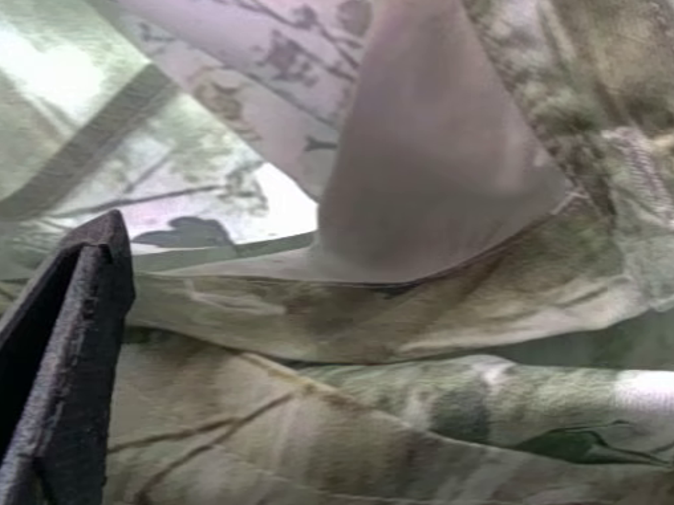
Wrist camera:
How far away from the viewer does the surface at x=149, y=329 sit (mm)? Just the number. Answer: 151
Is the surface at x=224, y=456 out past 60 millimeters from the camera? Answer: yep
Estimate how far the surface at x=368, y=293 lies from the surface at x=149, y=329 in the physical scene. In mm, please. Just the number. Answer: 39
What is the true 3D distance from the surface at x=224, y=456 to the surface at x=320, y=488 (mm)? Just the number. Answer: 16
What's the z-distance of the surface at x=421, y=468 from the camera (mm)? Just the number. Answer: 135
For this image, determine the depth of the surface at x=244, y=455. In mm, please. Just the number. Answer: 138
